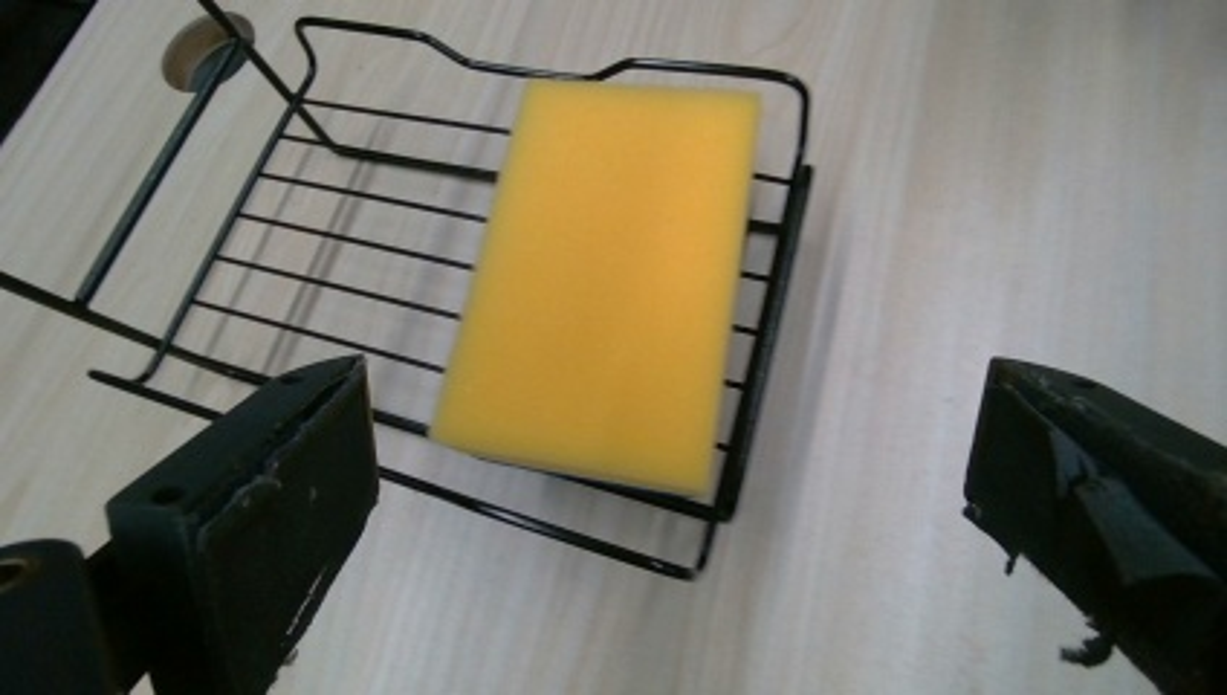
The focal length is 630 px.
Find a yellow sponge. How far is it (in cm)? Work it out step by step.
Pixel: (586, 369)
Edge pixels: (478, 261), (733, 296)
Apparent span = √((733 − 478)² + (296 − 261)²) = 257 px
Real span ≈ 6.8 cm
Distance = focal length × real span ÷ apparent span = 630 × 6.8 ÷ 257 = 16.7 cm
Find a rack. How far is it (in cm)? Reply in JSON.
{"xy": [406, 314], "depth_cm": 24.4}
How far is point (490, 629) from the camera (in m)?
0.201
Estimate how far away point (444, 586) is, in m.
0.207
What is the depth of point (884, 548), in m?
0.193
